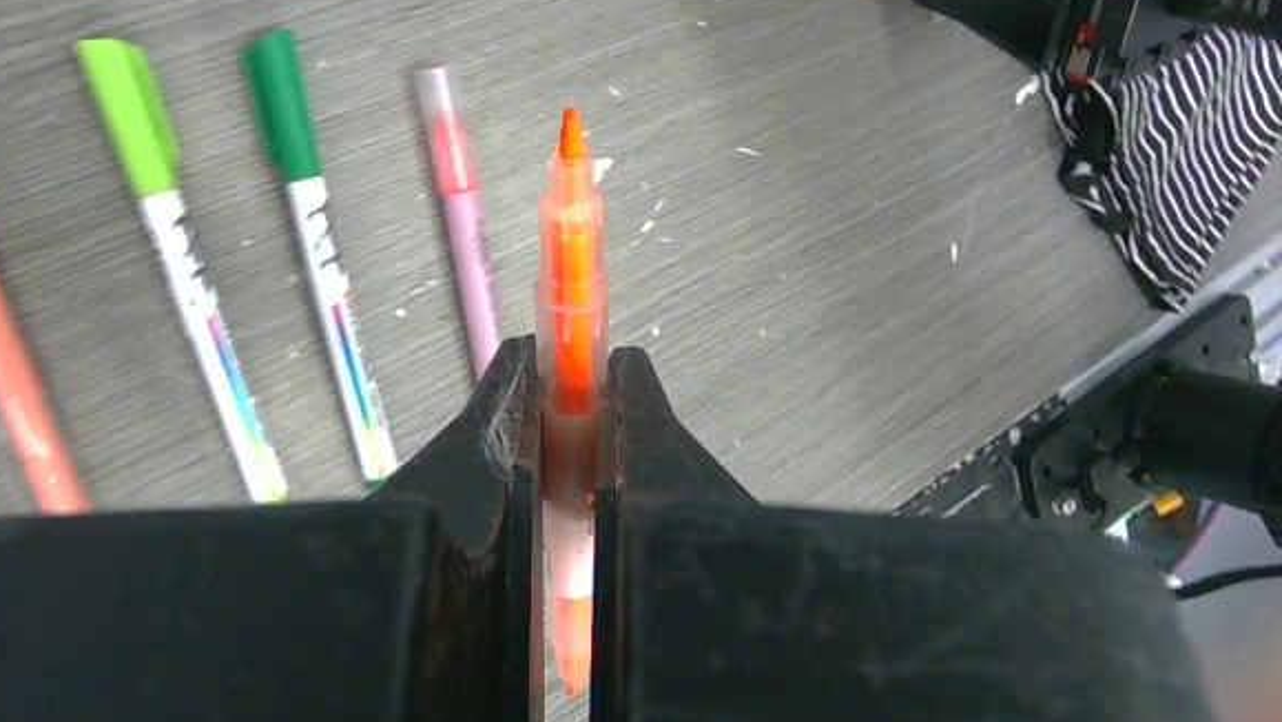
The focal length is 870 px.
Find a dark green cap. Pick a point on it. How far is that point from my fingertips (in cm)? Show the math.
Where the fingertips would meet: at (562, 355), depth ≈ 14.9 cm
Dark green cap: at (271, 58), depth ≈ 23.8 cm
Ahead = object depth - fingertip depth = 23.8 - 14.9 = 8.9 cm
Right of the fingertips ≈ -8.1 cm
Down from the fingertips ≈ -7.1 cm
Total distance = √(ahead² + right² + down²) = √(8.9² + (-8.1)² + (-7.1)²) = 14.0 cm
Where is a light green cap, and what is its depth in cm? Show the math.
Pixel: (118, 69)
Opposite edges: (103, 38), (165, 190)
Span in the image = √((165 - 103)² + (190 - 38)²) = 164 px
Real span ≈ 4.1 cm
Depth = focal length · real span / span in the image = 870 · 4.1 / 164 = 21.7 cm
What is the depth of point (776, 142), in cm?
33.4
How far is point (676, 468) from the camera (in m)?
0.091
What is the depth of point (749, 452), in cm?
34.1
